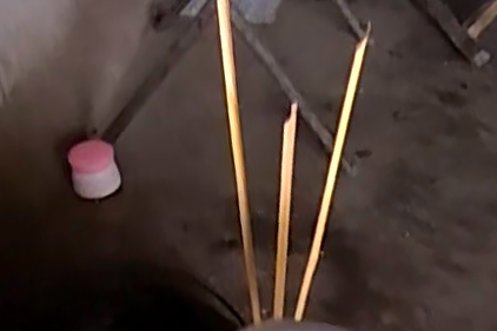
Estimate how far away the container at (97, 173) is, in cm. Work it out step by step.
Edges: (84, 140), (100, 200)
Physical size ≈ 8.4 cm
Size in the image = sqrt((100 - 84)^2 + (200 - 140)^2) = 62 px
Focal length ≈ 800 px
Distance from the camera = focal length * physical size / size in the image = 800 * 8.4 / 62 = 108.4 cm
